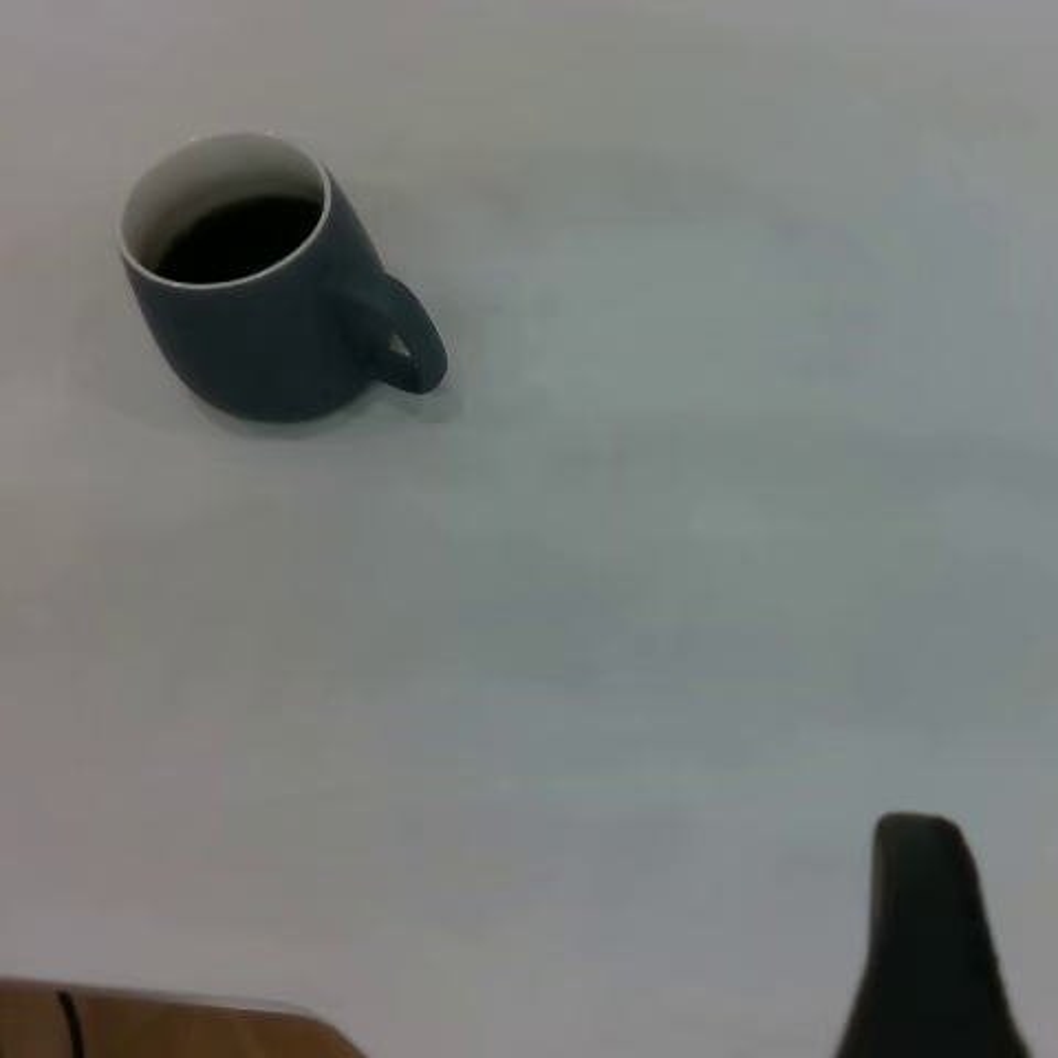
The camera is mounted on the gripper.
Prompt: The cup at column 272, row 307 — how wide is it in reality?
Response: 9.1 centimetres

